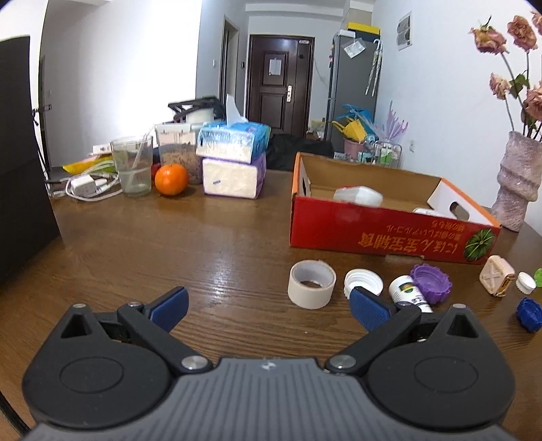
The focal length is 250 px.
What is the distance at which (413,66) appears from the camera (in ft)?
4.824

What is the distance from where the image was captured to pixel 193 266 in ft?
0.896

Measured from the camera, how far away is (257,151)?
0.431 m

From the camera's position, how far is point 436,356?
0.053 m

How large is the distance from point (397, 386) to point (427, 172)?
1.702 metres

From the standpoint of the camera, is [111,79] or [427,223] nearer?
[427,223]

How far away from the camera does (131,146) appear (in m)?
0.389

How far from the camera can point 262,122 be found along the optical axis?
441.8 cm

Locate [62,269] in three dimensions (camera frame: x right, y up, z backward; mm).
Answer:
(-263, -54, -237)

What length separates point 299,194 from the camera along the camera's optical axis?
0.979 feet

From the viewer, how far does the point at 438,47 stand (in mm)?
1046

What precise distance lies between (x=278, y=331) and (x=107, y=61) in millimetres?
3443

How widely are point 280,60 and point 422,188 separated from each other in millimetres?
4416

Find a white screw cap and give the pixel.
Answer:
[363, 282]

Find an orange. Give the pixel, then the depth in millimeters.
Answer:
(170, 179), 415 millimeters

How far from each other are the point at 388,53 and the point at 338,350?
2.868 metres

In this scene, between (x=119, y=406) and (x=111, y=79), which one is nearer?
(x=119, y=406)

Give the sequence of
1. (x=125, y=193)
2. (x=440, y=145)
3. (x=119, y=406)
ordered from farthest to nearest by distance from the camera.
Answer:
(x=440, y=145)
(x=125, y=193)
(x=119, y=406)

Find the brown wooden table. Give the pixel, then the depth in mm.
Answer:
[169, 254], 286 mm

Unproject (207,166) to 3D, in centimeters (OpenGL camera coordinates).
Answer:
(-10.7, 10.2, -41.9)
